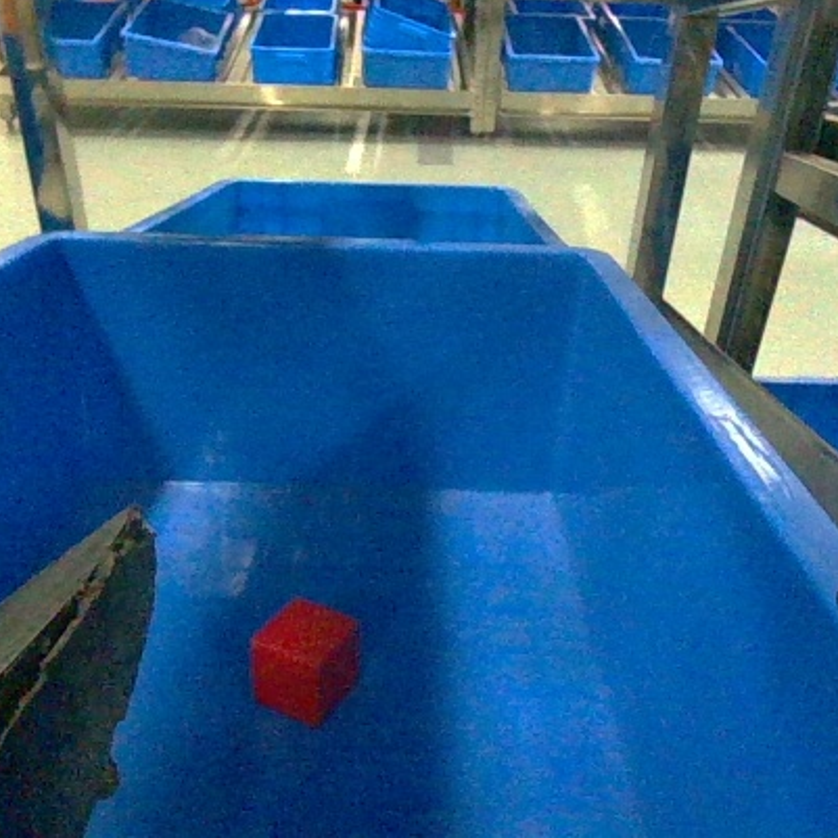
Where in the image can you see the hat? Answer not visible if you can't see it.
not visible
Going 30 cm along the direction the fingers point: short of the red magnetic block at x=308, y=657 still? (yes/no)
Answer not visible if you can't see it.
No
